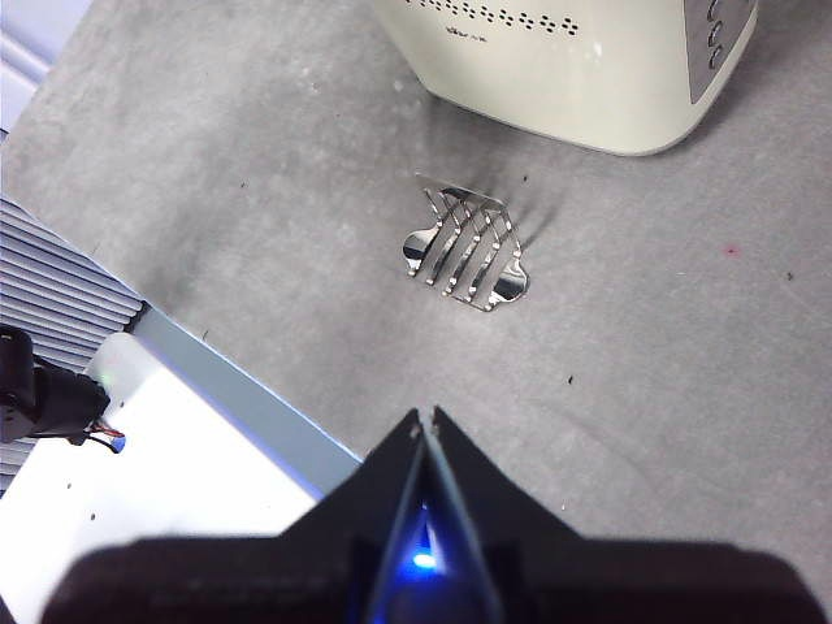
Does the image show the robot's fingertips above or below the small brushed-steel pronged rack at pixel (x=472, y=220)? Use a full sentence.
In the image, the robot's fingertips are below the small brushed-steel pronged rack at pixel (x=472, y=220).
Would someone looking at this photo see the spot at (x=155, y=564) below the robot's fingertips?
Yes.
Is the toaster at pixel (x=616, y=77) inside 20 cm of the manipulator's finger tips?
no
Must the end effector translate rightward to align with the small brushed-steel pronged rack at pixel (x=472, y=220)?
yes
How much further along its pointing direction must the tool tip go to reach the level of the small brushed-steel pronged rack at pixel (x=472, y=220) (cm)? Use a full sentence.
Measured along the approach axis, the fingertips are short of the small brushed-steel pronged rack at pixel (x=472, y=220) by 36.6 cm.
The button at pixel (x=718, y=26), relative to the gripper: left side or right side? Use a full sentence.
To center on the button at pixel (x=718, y=26), the arm must translate right.
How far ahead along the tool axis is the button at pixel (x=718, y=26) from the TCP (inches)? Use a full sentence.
The forward distance from the fingertips along the gripper's pointing direction to the button at pixel (x=718, y=26) is 10.8 in.
